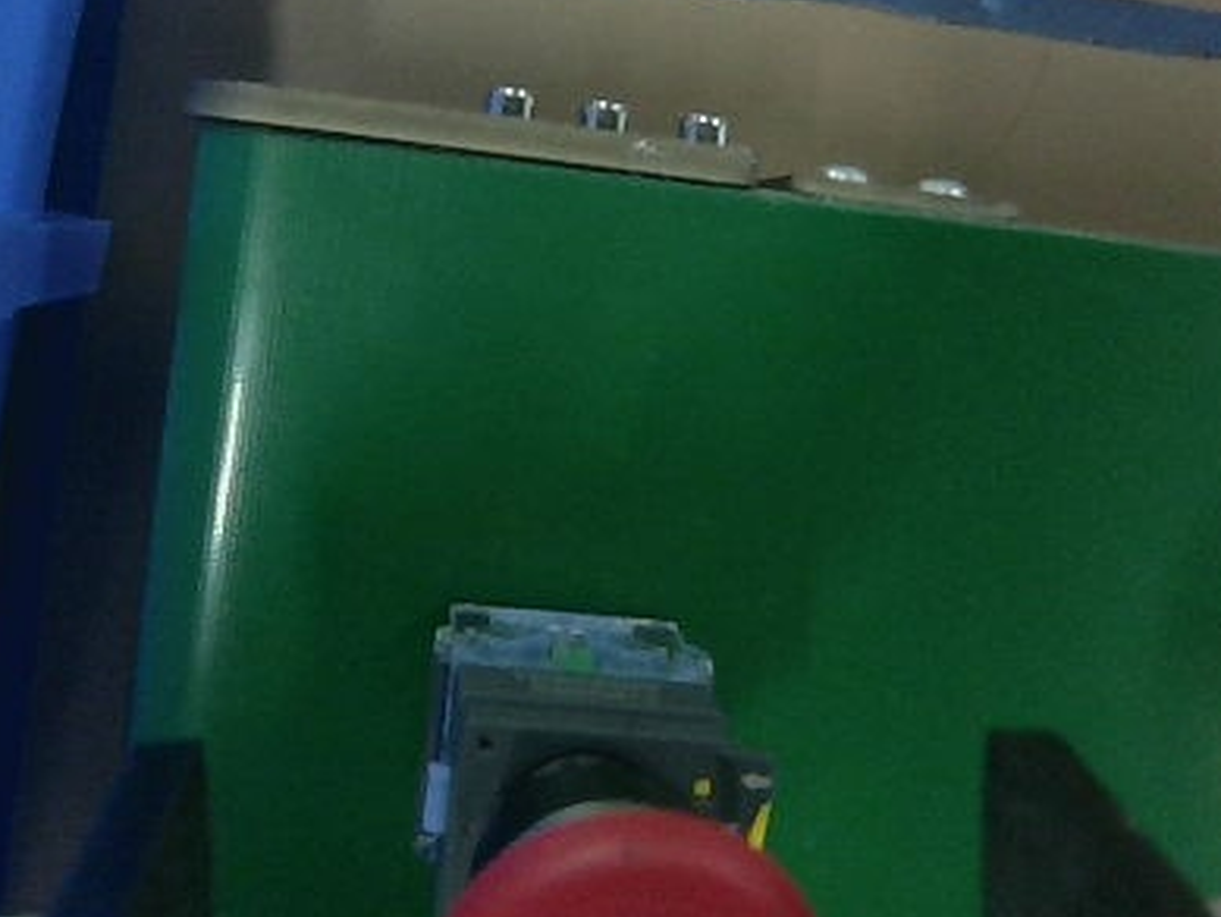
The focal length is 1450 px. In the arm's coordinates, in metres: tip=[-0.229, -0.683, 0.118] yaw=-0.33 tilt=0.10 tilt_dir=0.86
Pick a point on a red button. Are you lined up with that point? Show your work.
Red button: pixel (623, 915)
Spot straight below the gripper: (585, 790)
Offset right in the image ≈ 0.001 m
Offset up in the image ≈ -0.004 m
Image right, in the arm's axes = (cos(yaw), sin(yaw)) = (cos(-0.33), sin(-0.33)) = (0.946, -0.324)
Image up, in the arm's axes = (-sin(yaw), cos(yaw)) = (0.324, 0.946)
Move = offset right × image right + offset up × image up = 0.001 × (0.946, -0.324) + (-0.004) × (0.324, 0.946) = (0.000, -0.004) m
New position = tip + move = (-0.229, -0.683) + (0.000, -0.004) = (-0.229, -0.687) m
Length of the move = √(0.000² + (-0.004)²) = 0.004 m
Lined up (within 0.02 m)? 0.004 < 0.02, so yes
